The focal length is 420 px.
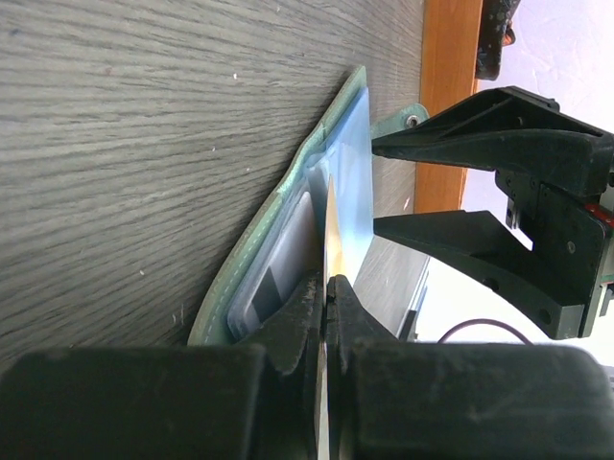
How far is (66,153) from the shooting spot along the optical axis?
0.226 ft

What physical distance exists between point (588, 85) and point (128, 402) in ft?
2.348

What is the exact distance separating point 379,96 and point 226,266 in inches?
7.12

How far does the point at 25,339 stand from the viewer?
66 millimetres

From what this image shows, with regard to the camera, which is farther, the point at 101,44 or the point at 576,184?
the point at 576,184

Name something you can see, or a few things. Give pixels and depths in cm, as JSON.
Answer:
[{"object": "holder", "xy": [273, 244], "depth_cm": 12.6}]

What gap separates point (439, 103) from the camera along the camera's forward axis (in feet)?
1.304

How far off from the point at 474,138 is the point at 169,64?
14.5 cm

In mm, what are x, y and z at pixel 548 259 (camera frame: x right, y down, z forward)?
(121, 15, 201)

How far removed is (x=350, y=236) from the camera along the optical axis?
20.0 centimetres

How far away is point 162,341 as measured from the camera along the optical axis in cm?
9.6

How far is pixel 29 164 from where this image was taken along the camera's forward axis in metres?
0.064

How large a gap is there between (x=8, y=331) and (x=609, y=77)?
72.0 cm

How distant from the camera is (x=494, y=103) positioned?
215mm

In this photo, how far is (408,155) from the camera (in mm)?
212

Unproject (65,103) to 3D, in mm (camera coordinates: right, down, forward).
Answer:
(-38, -20, 68)

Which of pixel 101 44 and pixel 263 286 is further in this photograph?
pixel 263 286

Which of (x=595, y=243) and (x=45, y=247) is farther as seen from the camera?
(x=595, y=243)
